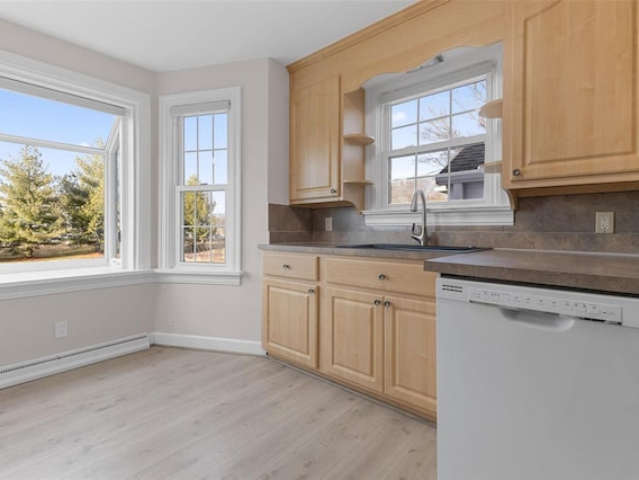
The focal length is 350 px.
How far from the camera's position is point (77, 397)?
223 centimetres

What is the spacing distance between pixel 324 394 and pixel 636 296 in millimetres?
1782

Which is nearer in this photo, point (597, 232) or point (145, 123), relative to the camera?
point (597, 232)

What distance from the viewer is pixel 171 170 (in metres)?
3.25

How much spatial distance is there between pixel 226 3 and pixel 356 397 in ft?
8.65

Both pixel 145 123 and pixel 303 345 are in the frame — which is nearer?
pixel 303 345

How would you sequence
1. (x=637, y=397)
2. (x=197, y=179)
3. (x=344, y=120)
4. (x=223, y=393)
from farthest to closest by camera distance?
1. (x=197, y=179)
2. (x=344, y=120)
3. (x=223, y=393)
4. (x=637, y=397)

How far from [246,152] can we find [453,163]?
168cm

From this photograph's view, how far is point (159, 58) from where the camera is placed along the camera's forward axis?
299 centimetres

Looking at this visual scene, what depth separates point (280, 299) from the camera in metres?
2.70

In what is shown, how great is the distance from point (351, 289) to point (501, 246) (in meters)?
0.96

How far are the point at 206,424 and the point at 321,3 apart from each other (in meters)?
2.60

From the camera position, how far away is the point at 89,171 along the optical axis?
3125mm

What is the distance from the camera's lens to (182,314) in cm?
320

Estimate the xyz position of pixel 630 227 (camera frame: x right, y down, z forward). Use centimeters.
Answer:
(156, -6, 176)

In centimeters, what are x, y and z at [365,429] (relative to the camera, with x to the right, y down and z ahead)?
(24, 100, 187)

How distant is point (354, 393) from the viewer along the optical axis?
2263mm

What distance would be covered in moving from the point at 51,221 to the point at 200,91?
1643 mm

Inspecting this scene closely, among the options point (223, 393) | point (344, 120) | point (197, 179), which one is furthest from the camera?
point (197, 179)

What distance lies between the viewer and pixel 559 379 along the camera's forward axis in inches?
39.7

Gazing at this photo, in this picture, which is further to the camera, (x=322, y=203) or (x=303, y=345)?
(x=322, y=203)

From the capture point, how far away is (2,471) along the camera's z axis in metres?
1.53

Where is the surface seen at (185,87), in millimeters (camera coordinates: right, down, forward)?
(-1217, -1378, 3195)
